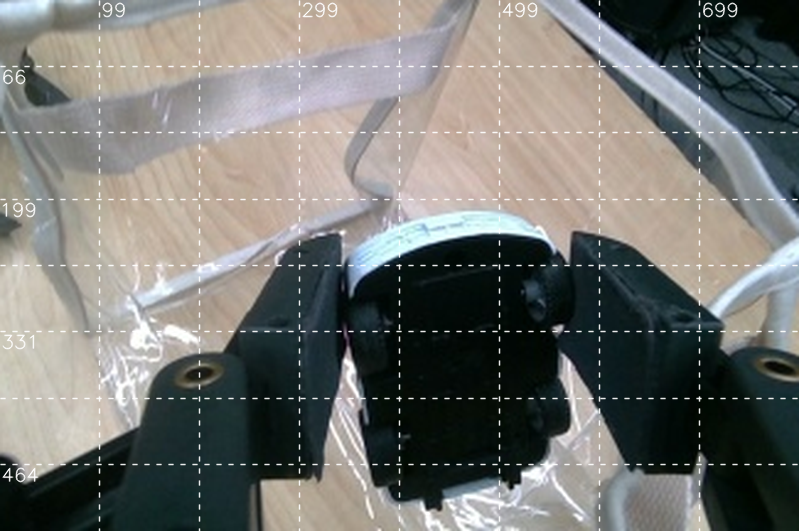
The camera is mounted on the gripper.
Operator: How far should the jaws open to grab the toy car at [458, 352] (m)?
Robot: It's about 0.04 m across.
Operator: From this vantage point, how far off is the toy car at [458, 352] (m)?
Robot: Maybe 0.09 m.
